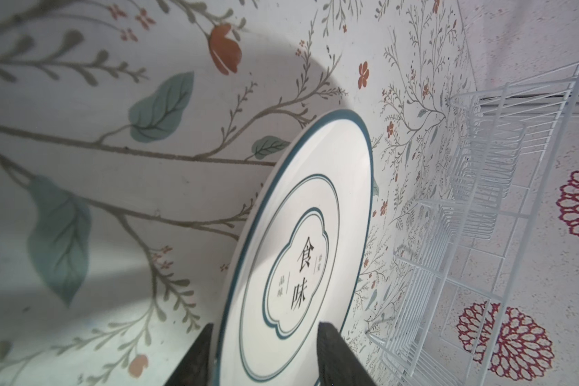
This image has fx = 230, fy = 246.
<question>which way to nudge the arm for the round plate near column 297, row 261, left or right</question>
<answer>right</answer>
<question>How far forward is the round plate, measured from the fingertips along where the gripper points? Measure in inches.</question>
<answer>approx. 2.1 in</answer>
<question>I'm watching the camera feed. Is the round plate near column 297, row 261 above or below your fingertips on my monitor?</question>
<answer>above</answer>
